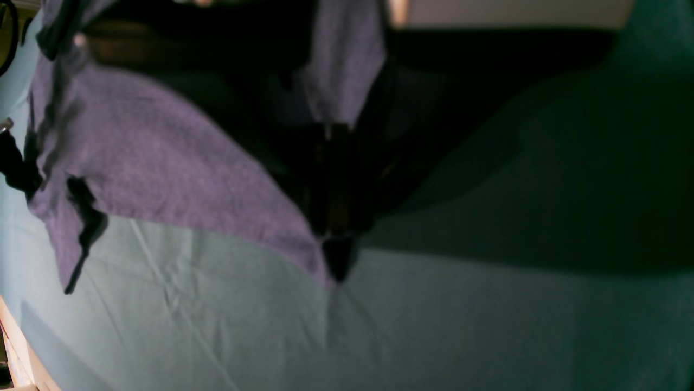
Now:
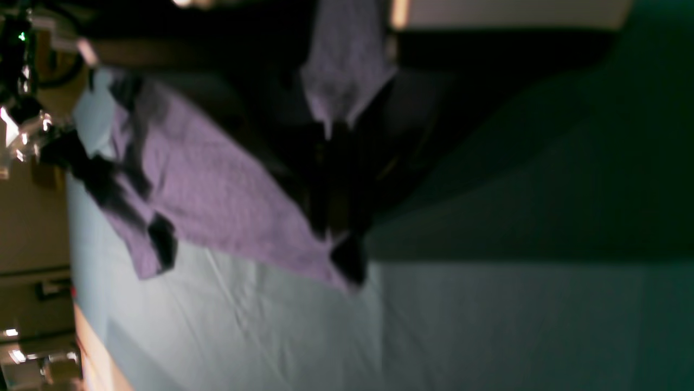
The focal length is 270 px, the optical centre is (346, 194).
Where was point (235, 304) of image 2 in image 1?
[163, 284]
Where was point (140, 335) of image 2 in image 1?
[54, 318]
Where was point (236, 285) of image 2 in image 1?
[165, 263]
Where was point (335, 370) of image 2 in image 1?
[276, 344]
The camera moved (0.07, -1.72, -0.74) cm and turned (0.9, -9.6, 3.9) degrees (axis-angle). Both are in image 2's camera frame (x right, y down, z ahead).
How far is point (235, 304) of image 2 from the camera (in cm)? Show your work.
Match in image 1: (163, 284)
Lens distortion: too large to triangulate
Depth by eye ≈ 28.1 cm
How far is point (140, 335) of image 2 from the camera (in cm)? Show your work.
Match in image 1: (54, 318)
Lens distortion: too large to triangulate
Depth by eye ≈ 48.7 cm
